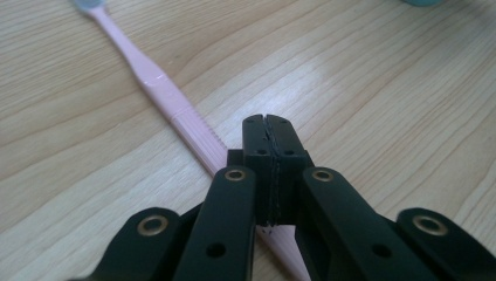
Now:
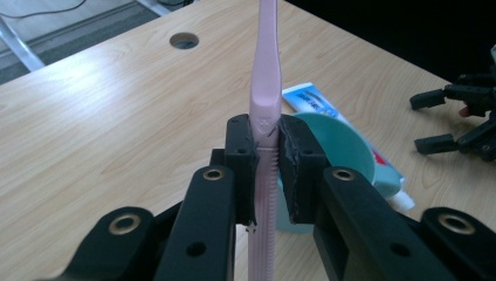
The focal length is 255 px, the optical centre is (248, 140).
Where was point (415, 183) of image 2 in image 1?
out of view
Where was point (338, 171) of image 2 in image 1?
on the gripper
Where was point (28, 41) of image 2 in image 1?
out of view
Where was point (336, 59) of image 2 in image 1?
out of view
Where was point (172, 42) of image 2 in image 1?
out of view
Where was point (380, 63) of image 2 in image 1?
out of view
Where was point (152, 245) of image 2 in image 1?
on the gripper
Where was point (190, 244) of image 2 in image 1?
on the gripper
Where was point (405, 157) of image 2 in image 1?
out of view
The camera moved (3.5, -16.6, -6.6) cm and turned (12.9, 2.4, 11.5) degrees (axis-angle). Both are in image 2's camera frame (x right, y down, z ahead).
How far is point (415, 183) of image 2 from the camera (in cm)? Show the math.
Same point in image 1: out of view, so can't triangulate
Depth by eye ≈ 30.7 cm
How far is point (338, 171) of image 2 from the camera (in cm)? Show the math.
Same point in image 1: it moves with the camera, so can't triangulate
Depth by eye ≈ 7.7 cm
